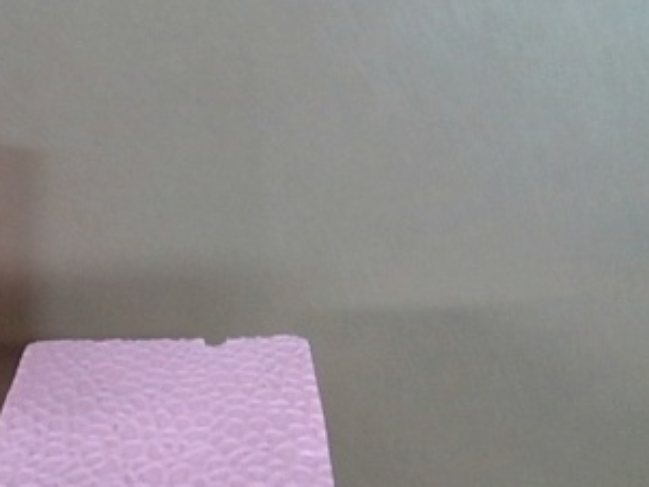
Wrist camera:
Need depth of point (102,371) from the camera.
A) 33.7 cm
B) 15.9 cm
B) 15.9 cm
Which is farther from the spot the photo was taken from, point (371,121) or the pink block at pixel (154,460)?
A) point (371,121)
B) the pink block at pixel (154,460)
A) point (371,121)
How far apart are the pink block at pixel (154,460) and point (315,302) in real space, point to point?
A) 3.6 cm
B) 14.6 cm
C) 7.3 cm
B) 14.6 cm
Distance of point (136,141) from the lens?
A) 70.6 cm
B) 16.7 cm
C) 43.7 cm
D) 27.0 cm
D) 27.0 cm
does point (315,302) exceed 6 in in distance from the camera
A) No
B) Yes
B) Yes
